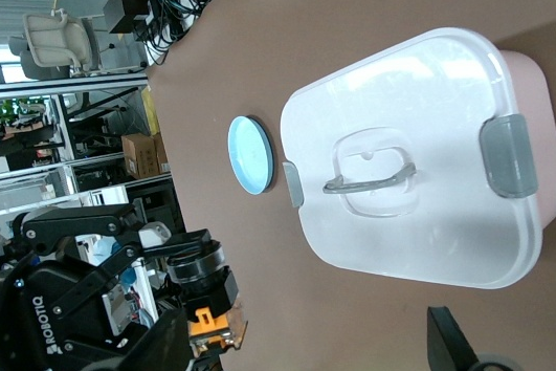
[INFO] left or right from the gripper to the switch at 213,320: Left.
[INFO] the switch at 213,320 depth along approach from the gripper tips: 3.2 in.
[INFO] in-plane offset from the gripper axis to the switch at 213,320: 2.5 in to the left; 1.7 in down.
